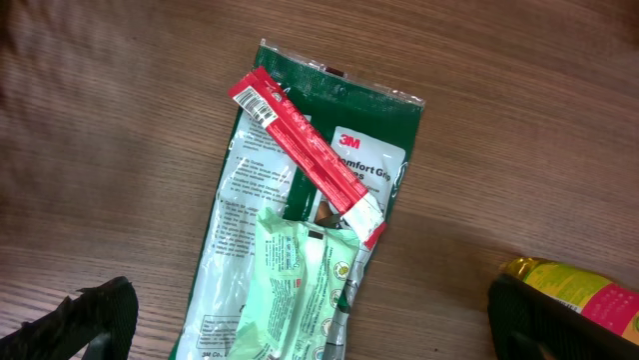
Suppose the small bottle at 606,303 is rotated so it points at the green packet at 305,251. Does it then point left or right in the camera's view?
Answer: left
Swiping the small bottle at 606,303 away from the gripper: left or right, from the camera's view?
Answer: right
